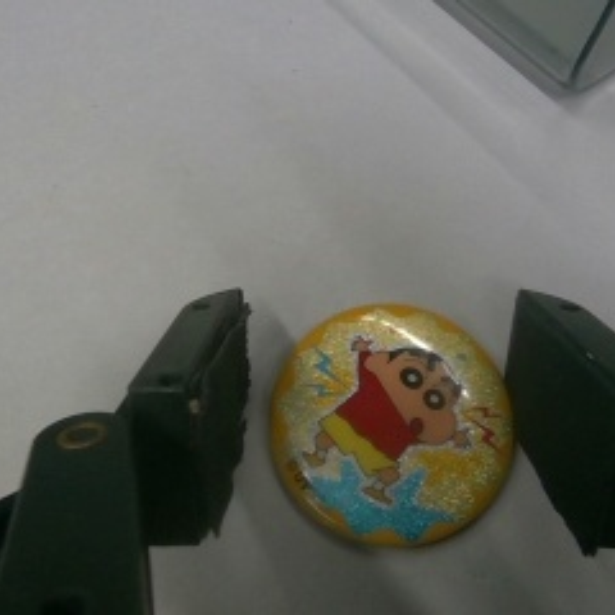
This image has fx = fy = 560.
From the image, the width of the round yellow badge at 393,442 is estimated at 4.1 centimeters.
